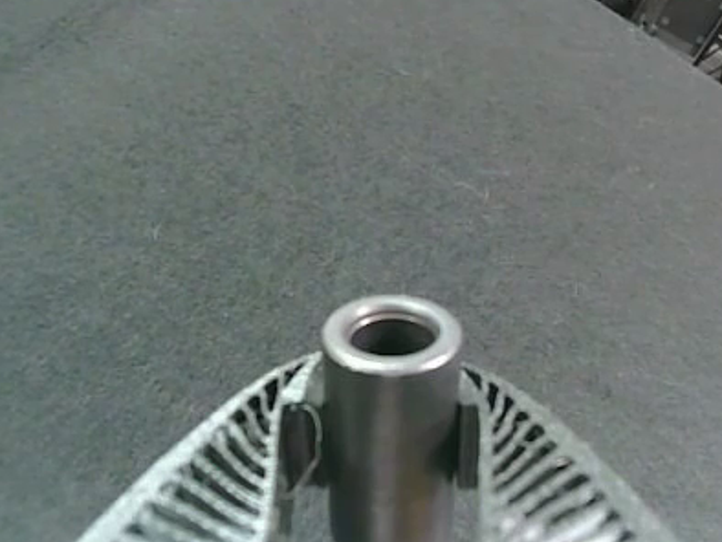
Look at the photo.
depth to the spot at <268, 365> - 23.0 cm.
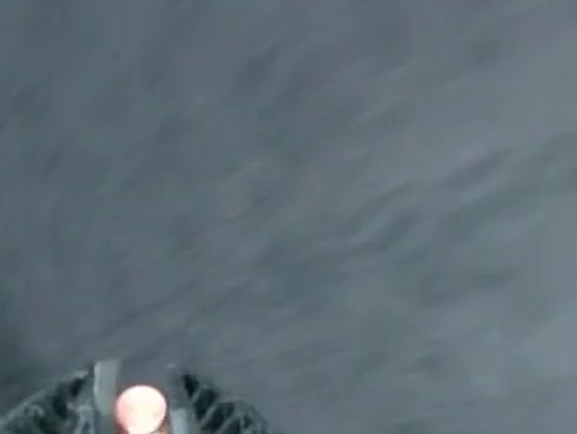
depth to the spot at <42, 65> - 19.3 cm.
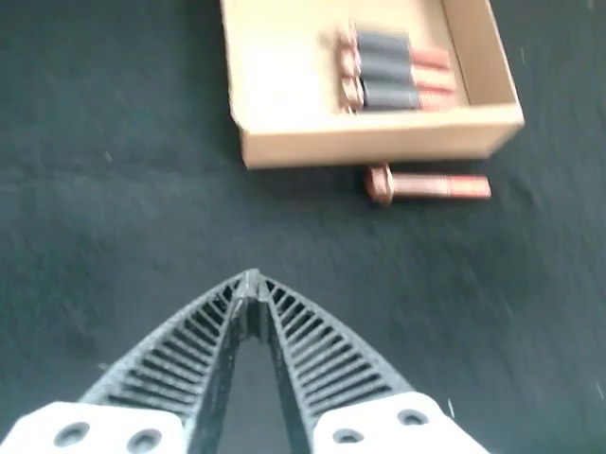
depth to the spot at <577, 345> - 22.8 cm.
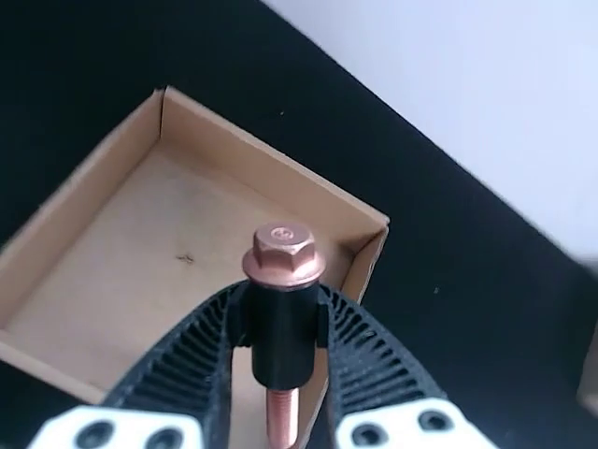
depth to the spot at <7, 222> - 23.1 cm.
